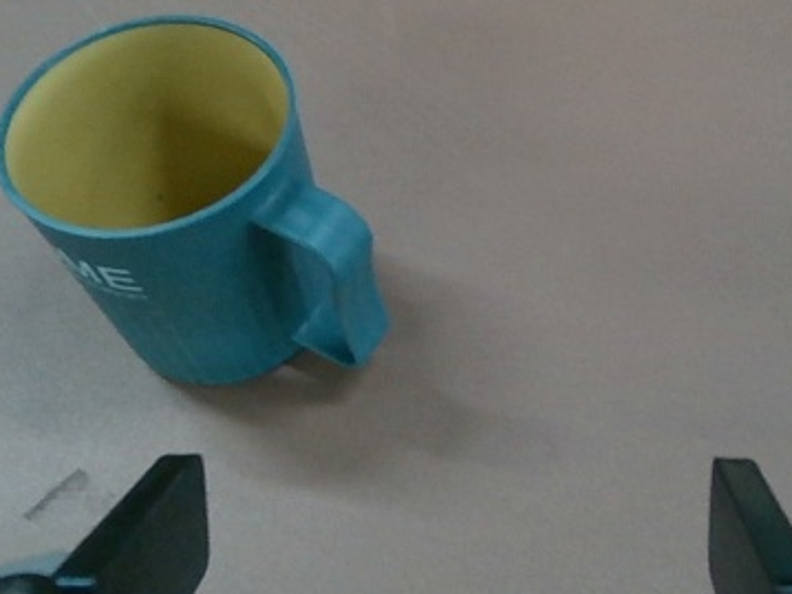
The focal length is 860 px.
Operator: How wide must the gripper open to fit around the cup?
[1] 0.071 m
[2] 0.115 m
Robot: 1
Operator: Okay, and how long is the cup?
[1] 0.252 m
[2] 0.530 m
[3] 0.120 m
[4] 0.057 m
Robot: 3
